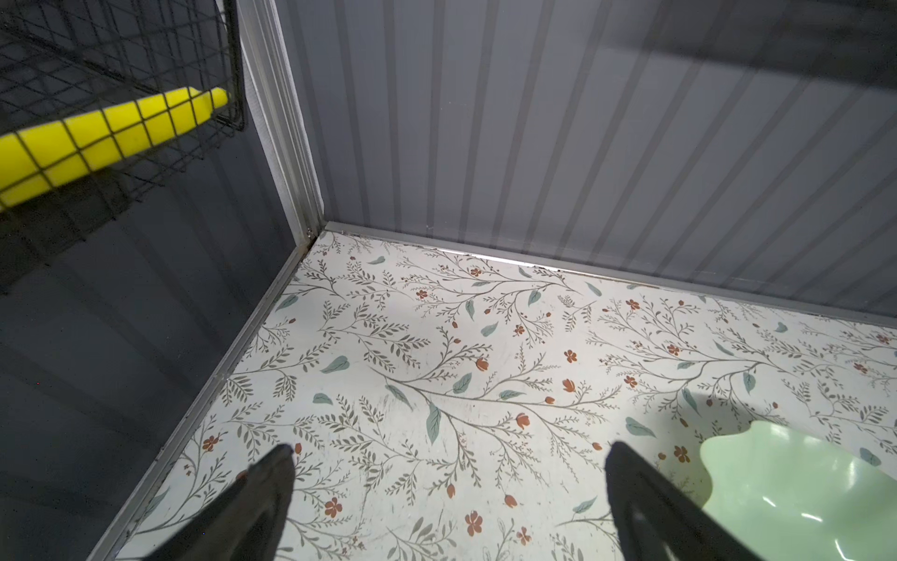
Prompt: Along the approach axis only, how far from the fingertips to the pale green fruit bowl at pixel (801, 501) (inches)?
Response: 4.5 inches

Prompt: which way to nudge the arm for the pale green fruit bowl, left or right
Response: right

Prompt: gripper cam: up or down to line up with the pale green fruit bowl?
Response: down

